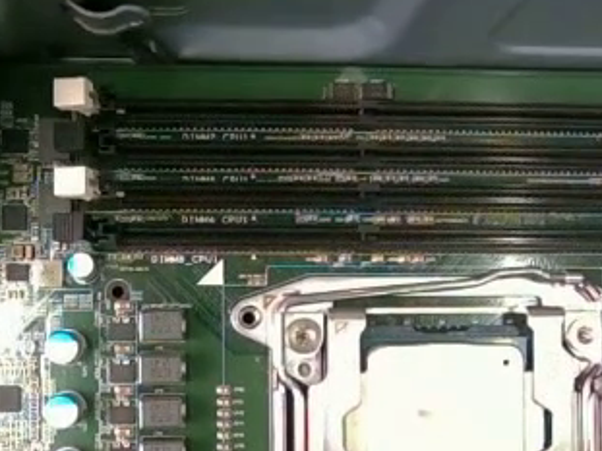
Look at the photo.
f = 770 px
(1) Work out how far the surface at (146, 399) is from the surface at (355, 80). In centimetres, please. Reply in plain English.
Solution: That's roughly 9.6 centimetres.
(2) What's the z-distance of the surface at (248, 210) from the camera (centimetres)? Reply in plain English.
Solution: It's roughly 19.4 centimetres from the lens.
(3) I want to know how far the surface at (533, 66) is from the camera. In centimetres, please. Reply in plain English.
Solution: Looks like 21.0 centimetres.
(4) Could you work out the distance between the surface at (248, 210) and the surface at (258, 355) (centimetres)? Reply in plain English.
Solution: ~3.6 centimetres
